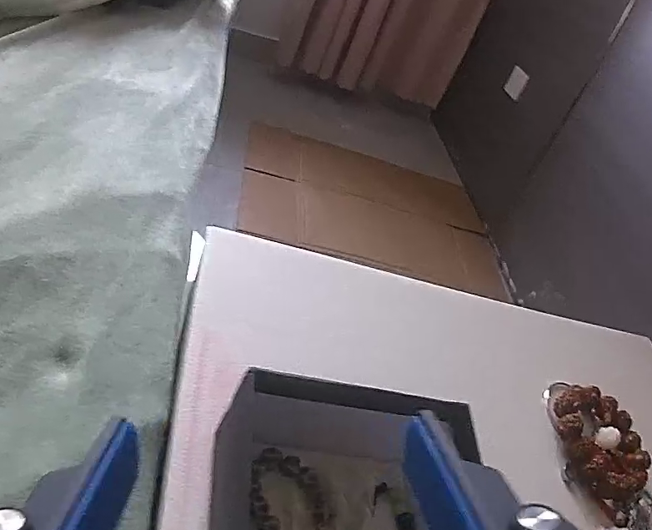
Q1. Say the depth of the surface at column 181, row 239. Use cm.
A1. 32.7 cm

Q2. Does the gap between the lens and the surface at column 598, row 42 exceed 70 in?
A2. no

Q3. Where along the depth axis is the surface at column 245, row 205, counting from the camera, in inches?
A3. 43.7 in

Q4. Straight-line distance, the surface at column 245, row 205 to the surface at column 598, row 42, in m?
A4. 0.947 m

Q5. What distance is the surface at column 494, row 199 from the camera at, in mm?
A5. 1400 mm

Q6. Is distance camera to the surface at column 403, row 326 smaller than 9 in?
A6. no

